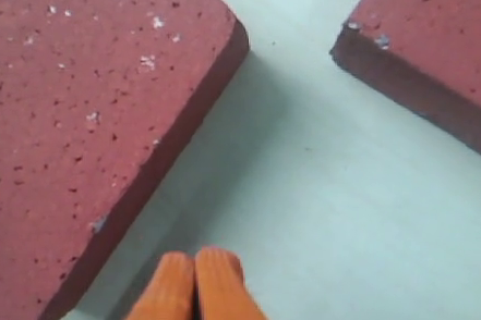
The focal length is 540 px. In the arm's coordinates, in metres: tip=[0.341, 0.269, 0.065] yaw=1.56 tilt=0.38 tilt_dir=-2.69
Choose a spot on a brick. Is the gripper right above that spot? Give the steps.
Brick: pixel (40, 63)
Going straight down, the gripper lands at: (234, 231)
Offset right in the picture ≈ -0.056 m
Offset up in the picture ≈ 0.056 m
Picture right, in the arm's axes = (cos(yaw), sin(yaw)) = (cos(1.56), sin(1.56)) = (0.011, 1.000)
Picture up, in the arm's axes = (-sin(yaw), cos(yaw)) = (-1.000, 0.011)
Move = offset right · picture right + offset up · picture up = -0.056 · (0.011, 1.000) + 0.056 · (-1.000, 0.011) = (-0.057, -0.055) m
New position = tip + move = (0.341, 0.269) + (-0.057, -0.055) = (0.284, 0.214) m
Distance to move = √((-0.057)² + (-0.055)²) = 0.079 m
Lined up (within 0.02 m)? 0.079 ≥ 0.02, so no
